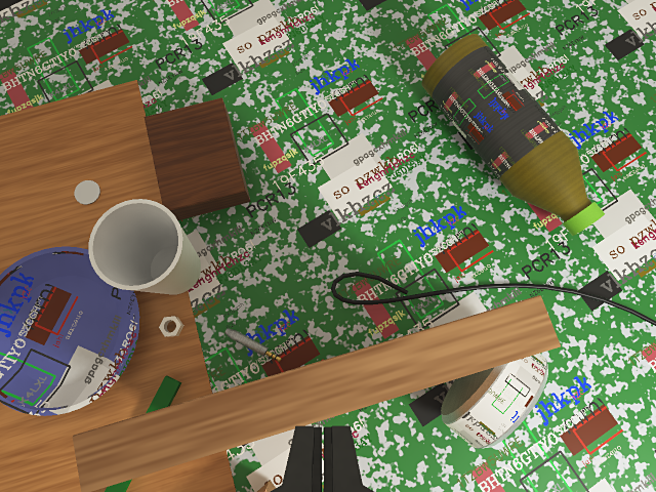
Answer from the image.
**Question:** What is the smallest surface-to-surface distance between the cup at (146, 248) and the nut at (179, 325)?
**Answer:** 1.8 centimeters

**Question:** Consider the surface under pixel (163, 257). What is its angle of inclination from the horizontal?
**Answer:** 1 degree

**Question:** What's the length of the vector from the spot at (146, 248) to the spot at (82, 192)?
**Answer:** 9.3 centimeters

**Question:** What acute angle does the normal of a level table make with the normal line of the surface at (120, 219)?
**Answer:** 84 degrees

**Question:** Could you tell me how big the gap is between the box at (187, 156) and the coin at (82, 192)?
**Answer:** 5.8 centimeters

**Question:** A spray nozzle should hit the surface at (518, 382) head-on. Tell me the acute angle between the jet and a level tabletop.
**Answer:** 80 degrees

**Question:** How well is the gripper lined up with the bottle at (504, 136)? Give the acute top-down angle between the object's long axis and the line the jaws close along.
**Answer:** 55 degrees

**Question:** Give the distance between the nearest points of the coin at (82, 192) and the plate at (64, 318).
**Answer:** 4.5 centimeters

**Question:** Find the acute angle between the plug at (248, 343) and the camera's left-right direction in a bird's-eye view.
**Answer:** 28 degrees

